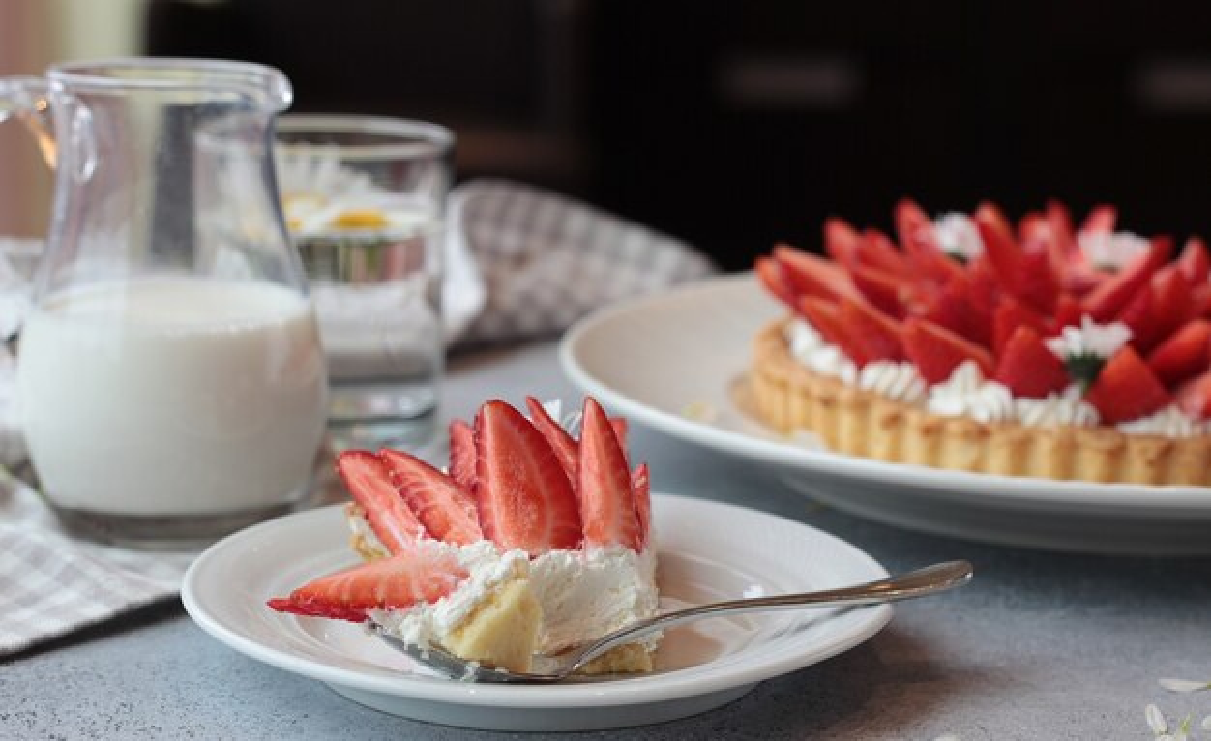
In this image, the depth of the spot at 699,525 is roughly 71 centimeters.
Comparing the metal fork at 691,614 with the drinking glass at 370,266, the nearer to the camera is the metal fork.
Judging by eye, the slice of strawberry tart at 502,542 is 63 centimeters from the camera.
The distance between the lens and the white ceramic plate rim at 525,691 is 58 centimeters.
Measured from the camera, the red strawberry at 376,587 is 62 centimeters away.
Of the two, the spot at 697,571 and the spot at 403,258, the one nearest the camera is the spot at 697,571.
Seen from the camera, the spot at 196,505 lies at a depth of 73 centimeters.
